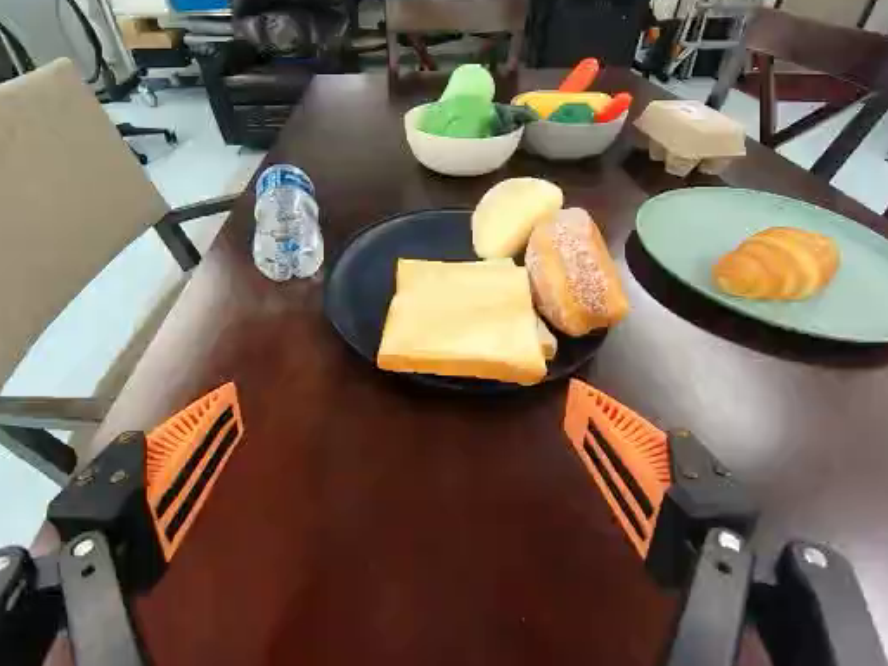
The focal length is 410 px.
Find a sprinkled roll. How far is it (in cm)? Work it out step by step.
Position in the image: (577, 272)
Endpoints: (532, 289), (610, 258)
Size in pixels = √((610 - 532)² + (289 - 258)²) = 84 px
Physical size ≈ 6.2 cm
Distance = focal length · physical size / size in pixels = 410 · 6.2 / 84 = 30.3 cm
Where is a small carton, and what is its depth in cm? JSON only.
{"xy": [689, 134], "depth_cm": 53.7}
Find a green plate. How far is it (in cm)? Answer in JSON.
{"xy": [682, 239], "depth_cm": 43.4}
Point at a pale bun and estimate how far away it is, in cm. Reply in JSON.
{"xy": [514, 215], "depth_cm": 38.6}
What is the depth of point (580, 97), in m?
0.615
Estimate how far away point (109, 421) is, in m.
0.278
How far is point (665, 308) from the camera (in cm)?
36.0
